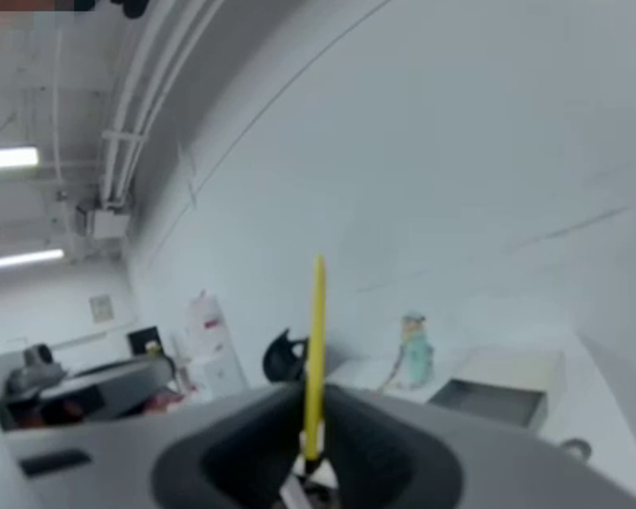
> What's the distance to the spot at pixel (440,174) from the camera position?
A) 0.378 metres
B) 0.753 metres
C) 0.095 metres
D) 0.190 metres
B
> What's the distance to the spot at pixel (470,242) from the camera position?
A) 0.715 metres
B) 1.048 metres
A
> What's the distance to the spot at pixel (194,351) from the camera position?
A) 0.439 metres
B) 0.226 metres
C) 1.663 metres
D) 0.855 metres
C
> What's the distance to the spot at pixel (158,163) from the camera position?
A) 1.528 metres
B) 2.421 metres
B
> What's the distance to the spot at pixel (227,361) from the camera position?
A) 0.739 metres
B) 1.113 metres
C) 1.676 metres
C
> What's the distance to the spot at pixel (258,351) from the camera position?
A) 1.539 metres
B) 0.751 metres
A
